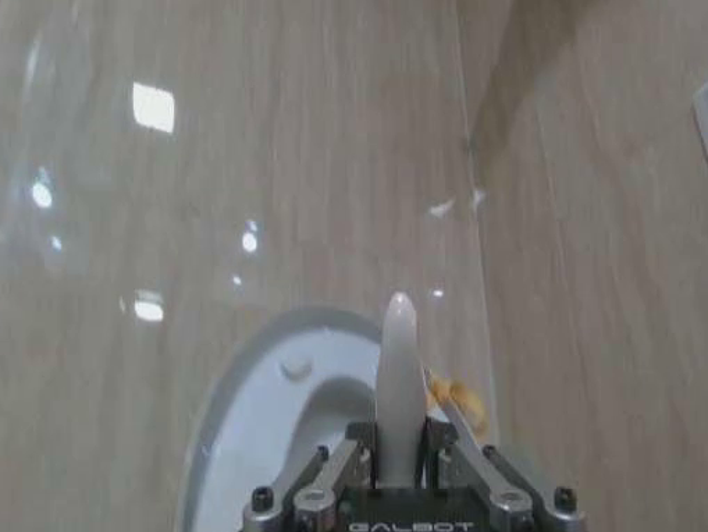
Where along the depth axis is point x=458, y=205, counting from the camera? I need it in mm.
1152

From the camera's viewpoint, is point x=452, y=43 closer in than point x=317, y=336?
nope

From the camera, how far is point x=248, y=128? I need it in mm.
993

